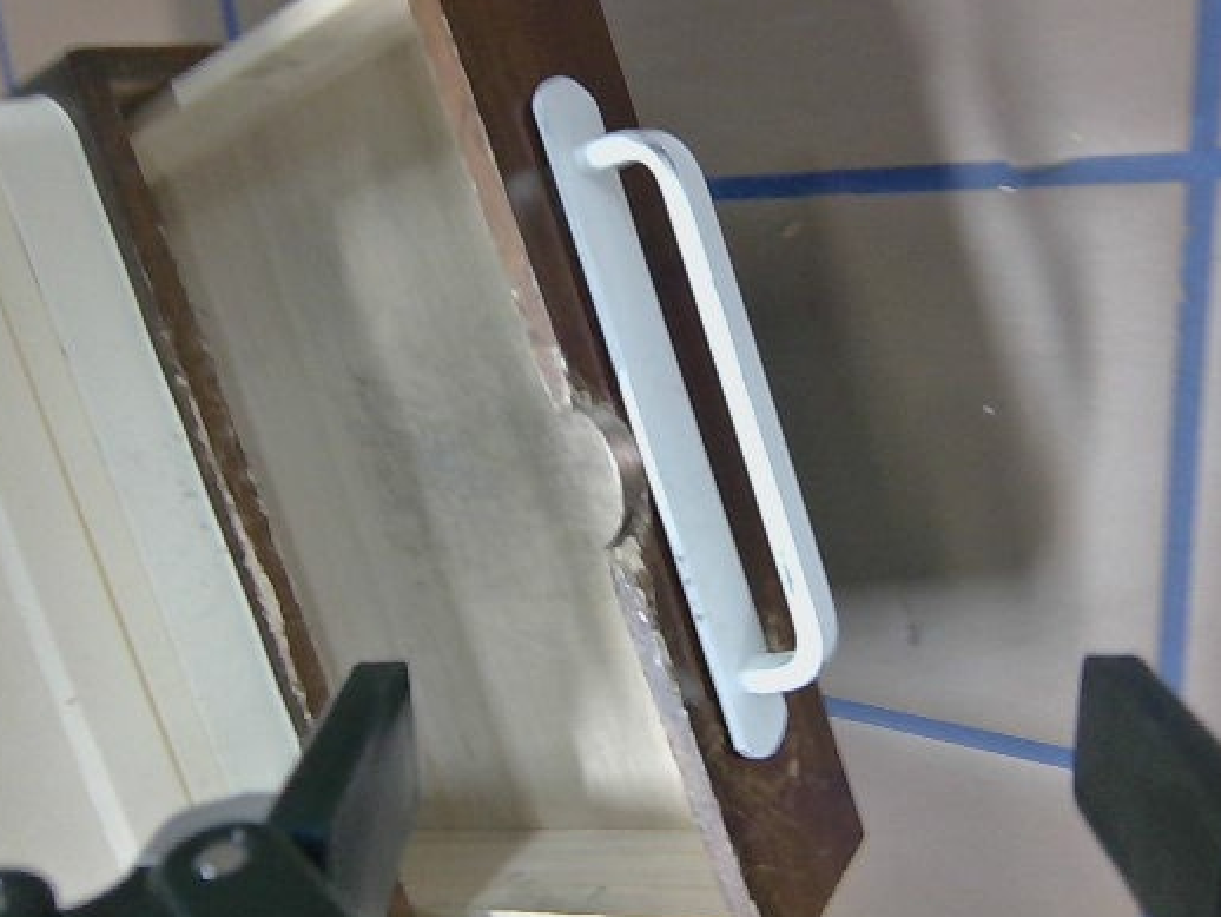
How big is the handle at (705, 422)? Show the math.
True size ≈ 16.2 cm
Endpoints: (615, 133), (789, 689)
Apparent size = √((789 − 615)² + (689 − 133)²) = 583 px
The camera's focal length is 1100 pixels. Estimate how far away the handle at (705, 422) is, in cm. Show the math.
Depth = focal length × true size ÷ apparent size = 1100 × 16.2 ÷ 583 = 30.6 cm
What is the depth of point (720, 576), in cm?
31.8
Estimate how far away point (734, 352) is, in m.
0.297
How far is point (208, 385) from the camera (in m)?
0.353
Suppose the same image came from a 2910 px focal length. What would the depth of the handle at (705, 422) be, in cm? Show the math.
Depth = focal length × true size ÷ apparent size = 2910 × 16.2 ÷ 583 = 80.9 cm
